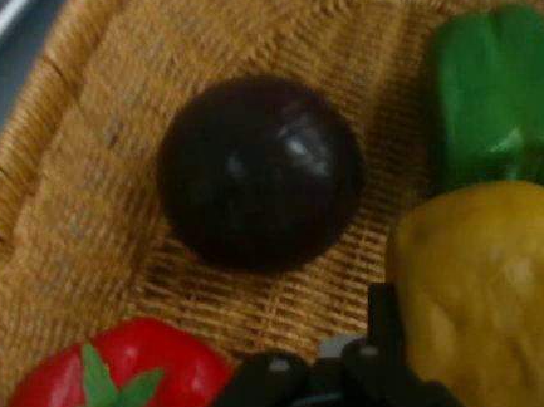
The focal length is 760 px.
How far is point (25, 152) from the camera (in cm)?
28.5
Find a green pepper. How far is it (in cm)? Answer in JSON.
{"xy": [510, 97], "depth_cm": 29.7}
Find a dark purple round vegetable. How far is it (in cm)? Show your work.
Pixel: (259, 173)
Opposite edges: (157, 174), (362, 174)
Apparent span = 362 - 157 = 205 px
Physical span ≈ 7.7 cm
Depth = focal length · physical span / apparent span = 760 · 7.7 / 205 = 28.5 cm
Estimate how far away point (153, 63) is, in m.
0.341
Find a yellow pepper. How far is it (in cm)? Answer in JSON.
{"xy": [505, 305], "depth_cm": 15.6}
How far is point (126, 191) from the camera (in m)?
0.327
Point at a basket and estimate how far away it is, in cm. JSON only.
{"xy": [84, 147], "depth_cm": 31.3}
